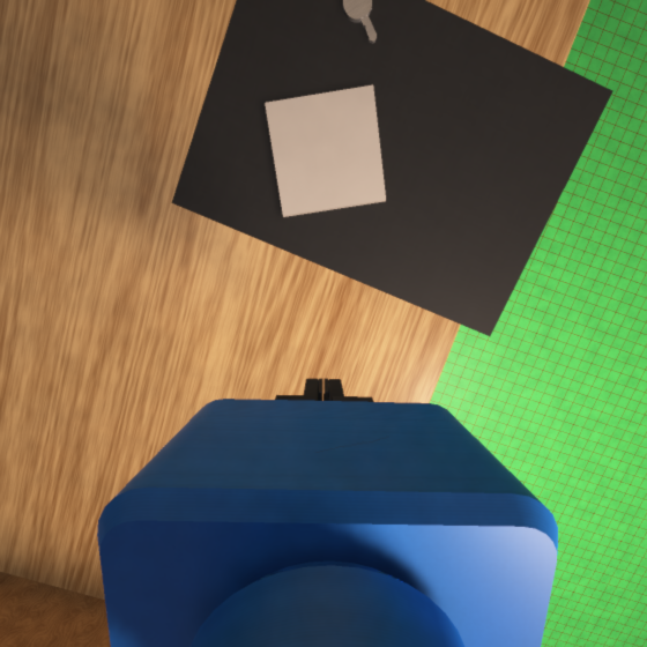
**For the fingers to point straight at the key at 361,15, how much horizontal and vertical travel is needed, in cm? Answer in JSON. Use signs: + is right and down.**
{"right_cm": 3.8, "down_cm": -31.9}

**Estimate the camera's range to the key at 361,15. Report lengths in cm. Answer in JSON.**
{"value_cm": 24.5}

**Exercise: find the lateral displacement from the fingertips to the surface at 349,156. Report lengths in cm. Answer in JSON. Positive means right.**
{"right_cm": 2.8}

**How far must the jaws travel forward to reach the level of the surface at 422,233, in cm? Answer in JSON.**
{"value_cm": 14.8}

**Does the robot need to move its hand up or down, as its camera sees things, to point at the tile at 326,150? Answer in JSON.**
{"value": "up"}

**What's the distance from the claw tips to the surface at 361,163, in cm? Answer in JSON.**
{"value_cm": 23.8}

